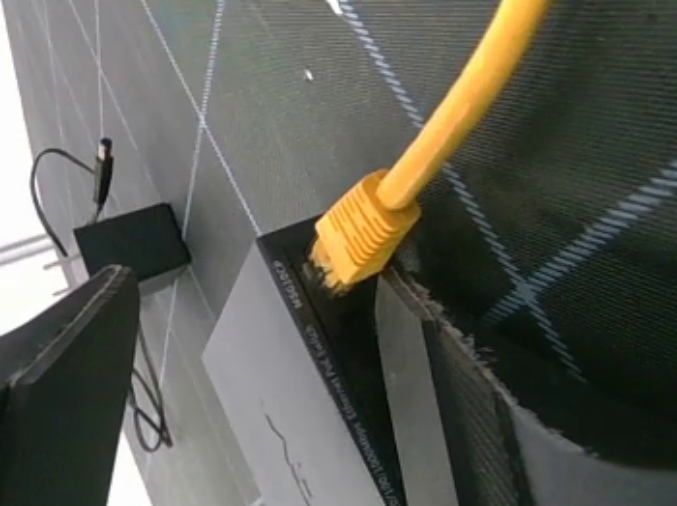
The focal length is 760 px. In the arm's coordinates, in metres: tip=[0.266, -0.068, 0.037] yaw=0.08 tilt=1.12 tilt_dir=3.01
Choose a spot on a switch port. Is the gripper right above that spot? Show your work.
Switch port: pixel (322, 279)
Where the gripper would land: (286, 275)
Offset right in the image ≈ 0.004 m
Offset up in the image ≈ 0.000 m
Image right, in the arm's axes = (cos(yaw), sin(yaw)) = (cos(0.08), sin(0.08)) = (0.997, 0.080)
Image up, in the arm's axes = (-sin(yaw), cos(yaw)) = (-0.080, 0.997)
Move = offset right × image right + offset up × image up = 0.004 × (0.997, 0.080) + 0.000 × (-0.080, 0.997) = (0.004, 0.000) m
Goal = tip + move = (0.266, -0.068) + (0.004, 0.000) = (0.270, -0.068) m
Distance to move = √(0.004² + 0.000²) = 0.004 m
Lined up (within 0.02 m)? 0.004 < 0.02, so yes
